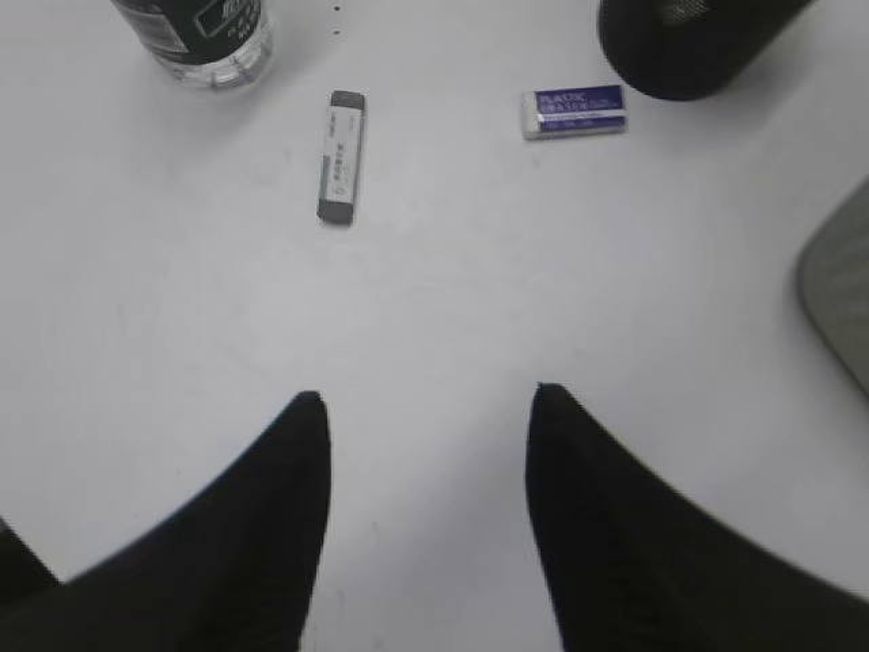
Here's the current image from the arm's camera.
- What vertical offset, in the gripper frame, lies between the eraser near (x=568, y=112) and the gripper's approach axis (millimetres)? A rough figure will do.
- 25 millimeters up
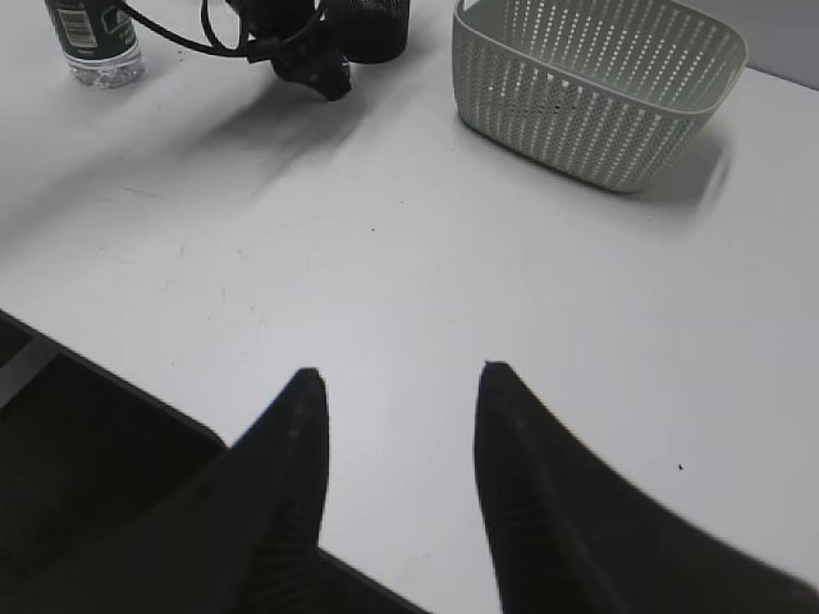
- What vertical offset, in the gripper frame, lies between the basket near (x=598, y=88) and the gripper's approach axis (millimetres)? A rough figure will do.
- 17 millimeters up
